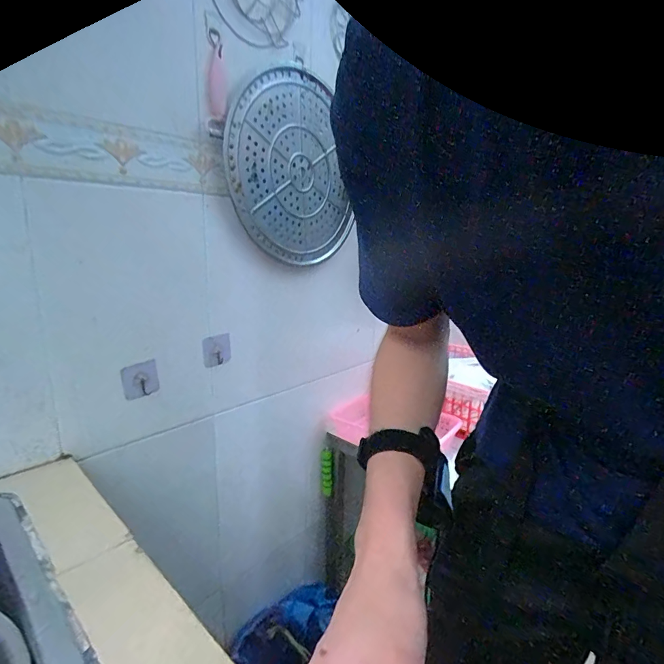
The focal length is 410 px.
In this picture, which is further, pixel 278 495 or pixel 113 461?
pixel 278 495

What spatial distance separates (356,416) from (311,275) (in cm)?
39.8

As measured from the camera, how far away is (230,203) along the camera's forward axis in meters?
0.719

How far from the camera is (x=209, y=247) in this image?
721 millimetres

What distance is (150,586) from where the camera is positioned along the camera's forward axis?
15.46 inches

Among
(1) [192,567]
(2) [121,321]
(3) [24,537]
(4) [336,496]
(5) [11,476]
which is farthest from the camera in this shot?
(4) [336,496]

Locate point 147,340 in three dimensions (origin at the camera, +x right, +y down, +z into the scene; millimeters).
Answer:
(-306, 14, 685)

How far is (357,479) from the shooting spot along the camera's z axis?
3.603 ft

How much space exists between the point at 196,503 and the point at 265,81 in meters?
0.798

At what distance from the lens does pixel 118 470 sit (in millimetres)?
669

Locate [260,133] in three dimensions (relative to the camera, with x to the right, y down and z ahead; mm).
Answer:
(-127, -355, 734)

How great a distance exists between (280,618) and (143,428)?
0.621 m

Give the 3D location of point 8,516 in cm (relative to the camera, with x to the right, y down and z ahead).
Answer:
(-37.3, 21.3, 47.5)

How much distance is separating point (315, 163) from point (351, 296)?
0.340m

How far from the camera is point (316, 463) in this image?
40.24 inches

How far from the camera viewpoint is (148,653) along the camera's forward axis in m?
0.326

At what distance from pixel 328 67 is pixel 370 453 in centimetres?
78.5

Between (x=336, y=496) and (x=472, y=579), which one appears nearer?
(x=472, y=579)

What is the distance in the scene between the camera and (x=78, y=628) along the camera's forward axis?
350mm

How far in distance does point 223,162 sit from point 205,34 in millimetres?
185

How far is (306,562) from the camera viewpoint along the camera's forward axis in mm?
1020

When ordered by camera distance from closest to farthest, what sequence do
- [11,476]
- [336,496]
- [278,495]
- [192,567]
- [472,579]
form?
[472,579], [11,476], [192,567], [278,495], [336,496]

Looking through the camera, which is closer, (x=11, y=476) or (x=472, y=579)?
(x=472, y=579)
